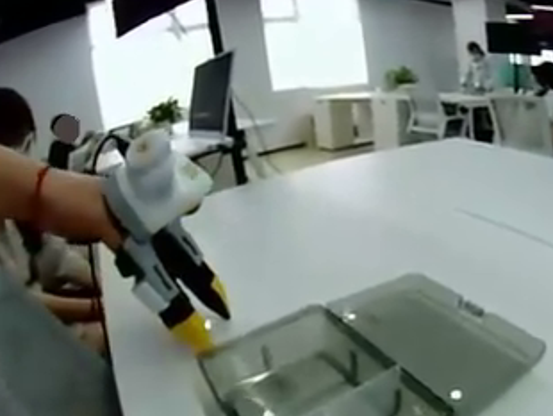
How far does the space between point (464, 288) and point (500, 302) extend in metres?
0.05

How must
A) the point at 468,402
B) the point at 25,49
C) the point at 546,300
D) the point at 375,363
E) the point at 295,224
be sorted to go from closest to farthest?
1. the point at 468,402
2. the point at 375,363
3. the point at 546,300
4. the point at 295,224
5. the point at 25,49

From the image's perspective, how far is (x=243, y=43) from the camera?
503.1cm

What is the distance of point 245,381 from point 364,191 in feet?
1.74

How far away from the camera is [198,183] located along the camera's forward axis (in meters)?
0.31

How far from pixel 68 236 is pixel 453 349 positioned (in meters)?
0.34

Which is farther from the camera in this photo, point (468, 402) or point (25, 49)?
point (25, 49)

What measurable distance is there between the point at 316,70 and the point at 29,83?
4.08 meters

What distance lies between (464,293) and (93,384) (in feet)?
1.30

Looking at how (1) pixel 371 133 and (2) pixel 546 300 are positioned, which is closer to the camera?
(2) pixel 546 300

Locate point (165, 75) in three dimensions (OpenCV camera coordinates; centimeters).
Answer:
(-147.8, -180.8, 469.9)

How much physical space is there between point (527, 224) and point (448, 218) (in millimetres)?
134

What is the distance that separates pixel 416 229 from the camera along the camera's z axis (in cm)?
54.3

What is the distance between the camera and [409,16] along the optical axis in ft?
18.59

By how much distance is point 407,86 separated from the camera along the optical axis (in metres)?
3.83

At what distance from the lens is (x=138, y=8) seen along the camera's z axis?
1.01 meters

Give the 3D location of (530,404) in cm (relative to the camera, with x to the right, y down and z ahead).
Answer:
(19.5, 14.1, 21.1)

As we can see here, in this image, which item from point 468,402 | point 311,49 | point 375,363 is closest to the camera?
point 468,402

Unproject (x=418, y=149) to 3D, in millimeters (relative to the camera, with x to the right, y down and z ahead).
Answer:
(431, -196, 1110)

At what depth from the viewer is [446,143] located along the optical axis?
3.840 feet

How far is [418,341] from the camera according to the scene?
10.84 inches

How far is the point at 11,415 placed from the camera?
18.5 cm
